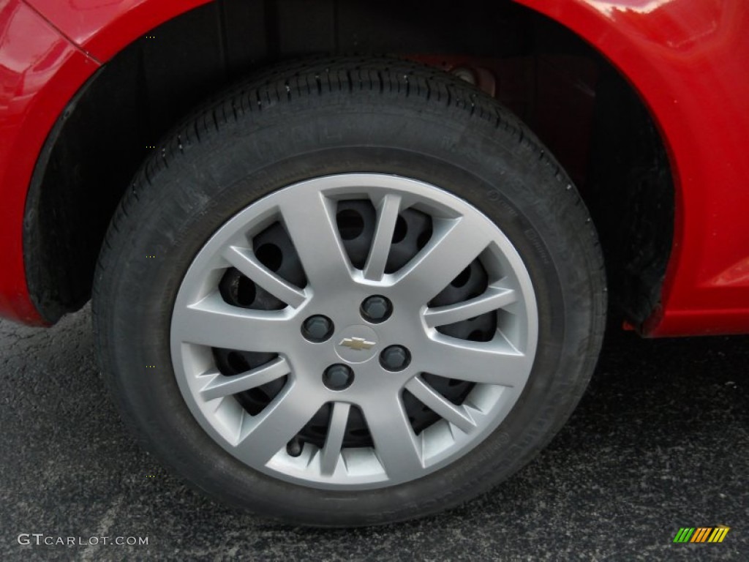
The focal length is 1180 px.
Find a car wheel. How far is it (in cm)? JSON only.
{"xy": [348, 293], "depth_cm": 133.0}
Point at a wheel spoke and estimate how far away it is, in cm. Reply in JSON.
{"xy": [230, 326], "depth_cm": 134.4}
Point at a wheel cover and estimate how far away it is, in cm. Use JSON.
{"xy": [352, 336], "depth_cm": 135.1}
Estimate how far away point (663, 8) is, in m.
1.234
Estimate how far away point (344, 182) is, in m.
1.295
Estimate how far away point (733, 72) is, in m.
1.253
